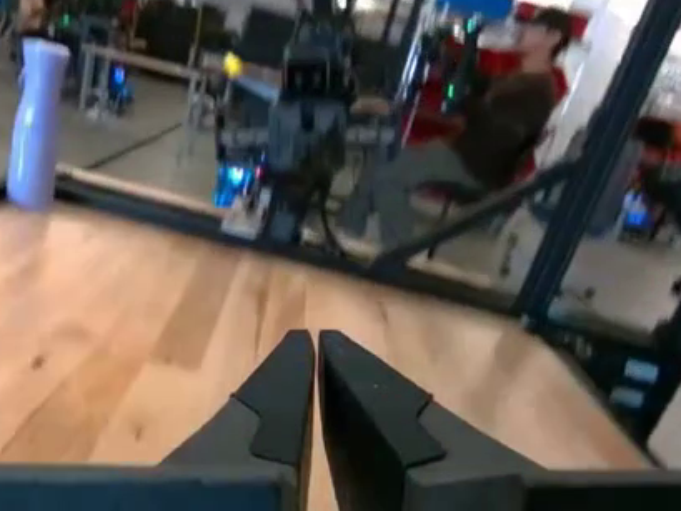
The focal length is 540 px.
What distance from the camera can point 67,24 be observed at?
3888mm

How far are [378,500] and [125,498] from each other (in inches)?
1.73

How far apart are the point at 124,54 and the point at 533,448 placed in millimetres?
4300

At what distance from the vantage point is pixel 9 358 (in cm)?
36.7

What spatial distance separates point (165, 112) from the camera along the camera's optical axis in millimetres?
4138

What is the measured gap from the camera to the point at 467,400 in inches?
20.71

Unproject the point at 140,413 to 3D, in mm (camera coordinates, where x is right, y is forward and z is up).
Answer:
(-139, 360, -110)

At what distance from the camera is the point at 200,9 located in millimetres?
3921

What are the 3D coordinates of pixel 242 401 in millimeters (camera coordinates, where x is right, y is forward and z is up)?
(-13, 72, -20)

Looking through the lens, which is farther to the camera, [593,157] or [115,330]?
[593,157]

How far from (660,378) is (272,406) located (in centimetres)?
89.6

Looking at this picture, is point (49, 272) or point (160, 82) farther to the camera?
point (160, 82)

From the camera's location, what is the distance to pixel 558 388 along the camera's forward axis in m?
0.613

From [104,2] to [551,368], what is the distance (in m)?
4.297

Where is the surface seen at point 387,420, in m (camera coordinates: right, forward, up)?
(0.006, 0.069, -0.021)

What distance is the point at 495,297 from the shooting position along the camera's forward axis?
80.3 centimetres

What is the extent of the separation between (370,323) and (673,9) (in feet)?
1.675

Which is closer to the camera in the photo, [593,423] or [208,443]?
[208,443]

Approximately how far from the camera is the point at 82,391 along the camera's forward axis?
0.360 metres

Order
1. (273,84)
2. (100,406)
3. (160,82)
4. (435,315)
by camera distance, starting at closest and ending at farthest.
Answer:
(100,406), (273,84), (435,315), (160,82)

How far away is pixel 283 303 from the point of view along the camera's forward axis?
607 millimetres

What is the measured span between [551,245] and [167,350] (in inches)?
21.35

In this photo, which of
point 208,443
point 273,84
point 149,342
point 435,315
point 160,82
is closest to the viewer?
point 208,443
